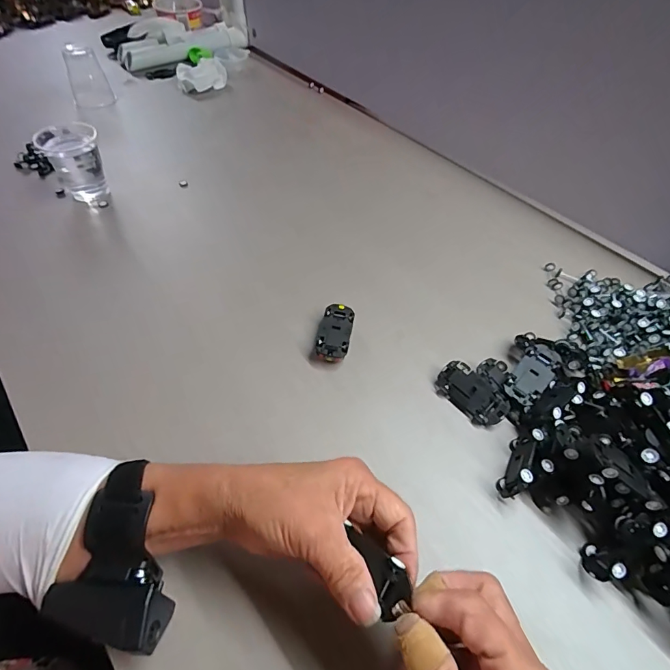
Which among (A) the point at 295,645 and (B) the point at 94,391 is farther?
(B) the point at 94,391

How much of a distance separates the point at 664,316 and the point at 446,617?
0.38m

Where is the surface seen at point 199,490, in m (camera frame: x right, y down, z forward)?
(-0.081, 0.093, 0.249)

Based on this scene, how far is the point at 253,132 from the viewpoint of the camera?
0.68m

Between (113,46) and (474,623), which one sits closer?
(474,623)

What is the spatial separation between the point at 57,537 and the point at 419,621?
0.21 m

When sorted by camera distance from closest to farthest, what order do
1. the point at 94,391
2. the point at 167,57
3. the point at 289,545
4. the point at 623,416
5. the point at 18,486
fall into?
the point at 289,545
the point at 18,486
the point at 623,416
the point at 94,391
the point at 167,57

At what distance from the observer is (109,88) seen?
67.0 cm

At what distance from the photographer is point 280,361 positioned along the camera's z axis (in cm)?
40.4

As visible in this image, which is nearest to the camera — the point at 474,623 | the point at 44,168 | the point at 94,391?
the point at 474,623

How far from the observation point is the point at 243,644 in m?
0.27

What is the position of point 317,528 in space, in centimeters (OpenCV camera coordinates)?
(-0.9, 10.4, 22.5)

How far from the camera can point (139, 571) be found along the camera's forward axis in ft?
0.82

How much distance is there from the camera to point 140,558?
25.2 centimetres

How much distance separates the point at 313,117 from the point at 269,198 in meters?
0.18

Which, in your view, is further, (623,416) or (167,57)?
(167,57)

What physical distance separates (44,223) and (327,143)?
418mm

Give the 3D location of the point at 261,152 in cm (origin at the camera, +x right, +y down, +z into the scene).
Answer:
(-11.8, -29.2, 66.8)

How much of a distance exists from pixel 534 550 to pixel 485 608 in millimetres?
128

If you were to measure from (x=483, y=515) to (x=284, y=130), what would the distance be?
24.75 inches

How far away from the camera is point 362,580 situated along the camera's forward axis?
8.90 inches

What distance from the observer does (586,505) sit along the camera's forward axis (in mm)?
304

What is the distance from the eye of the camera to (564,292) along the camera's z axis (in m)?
0.46
